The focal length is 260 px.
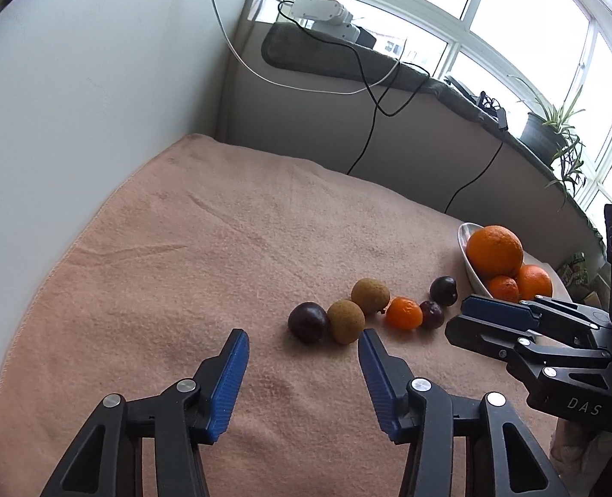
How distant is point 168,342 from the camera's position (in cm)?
12.5

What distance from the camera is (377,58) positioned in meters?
0.35

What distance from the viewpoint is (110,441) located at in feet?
0.13

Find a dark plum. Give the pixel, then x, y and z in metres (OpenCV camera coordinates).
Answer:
(308,323), at (0.001, 0.043, 0.147)

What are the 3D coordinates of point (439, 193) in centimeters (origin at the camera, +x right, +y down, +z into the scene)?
(28.1, -12.0, 50.0)

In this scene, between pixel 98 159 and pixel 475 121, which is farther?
pixel 475 121

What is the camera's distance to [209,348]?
13.1cm

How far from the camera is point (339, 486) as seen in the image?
0.09 metres

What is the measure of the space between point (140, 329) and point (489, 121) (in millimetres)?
620

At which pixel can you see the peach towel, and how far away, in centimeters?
(189, 256), 17.4 centimeters

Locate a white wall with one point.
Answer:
(73, 110)

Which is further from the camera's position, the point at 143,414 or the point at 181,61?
the point at 181,61

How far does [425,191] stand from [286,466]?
53.0 centimetres

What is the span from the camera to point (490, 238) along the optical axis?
232 millimetres

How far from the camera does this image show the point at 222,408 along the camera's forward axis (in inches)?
2.78

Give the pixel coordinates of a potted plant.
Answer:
(554, 128)

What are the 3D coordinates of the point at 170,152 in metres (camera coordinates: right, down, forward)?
(-0.157, -0.115, 0.265)

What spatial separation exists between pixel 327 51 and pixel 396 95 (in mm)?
139

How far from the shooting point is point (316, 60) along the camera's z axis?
14.03 inches

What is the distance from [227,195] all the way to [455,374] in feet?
0.83

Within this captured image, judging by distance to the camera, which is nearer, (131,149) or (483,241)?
(131,149)
